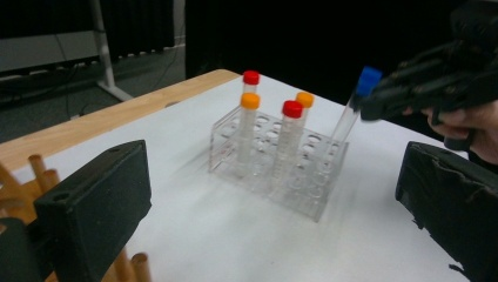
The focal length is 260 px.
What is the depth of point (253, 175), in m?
0.324
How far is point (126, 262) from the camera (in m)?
0.200
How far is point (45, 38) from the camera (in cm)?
134.5
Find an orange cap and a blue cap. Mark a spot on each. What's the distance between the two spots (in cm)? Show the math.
Orange cap: pixel (249, 98), depth ≈ 27.3 cm
Blue cap: pixel (370, 75), depth ≈ 22.0 cm
Offset across the image ≈ 10.5 cm
Depth offset = 27.3 - 22.0 = 5.3 cm
Total distance = sqrt(offset across the image^2 + depth offset^2) = sqrt(10.5^2 + 5.3^2) = 11.8 cm
